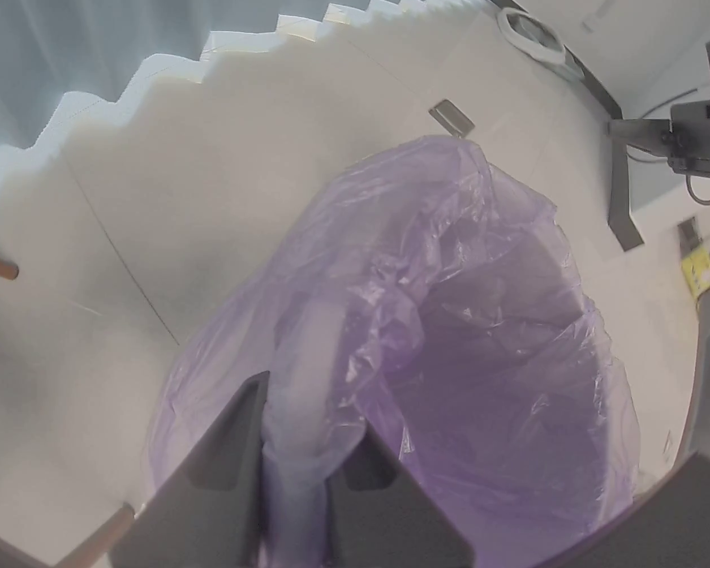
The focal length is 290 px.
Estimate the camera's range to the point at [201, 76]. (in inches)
19.2
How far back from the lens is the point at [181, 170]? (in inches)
17.1
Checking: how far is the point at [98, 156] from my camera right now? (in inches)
14.6
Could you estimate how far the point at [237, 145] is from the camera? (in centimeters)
48.5
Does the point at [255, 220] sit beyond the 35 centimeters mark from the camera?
Yes
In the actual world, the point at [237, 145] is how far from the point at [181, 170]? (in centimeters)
11.9
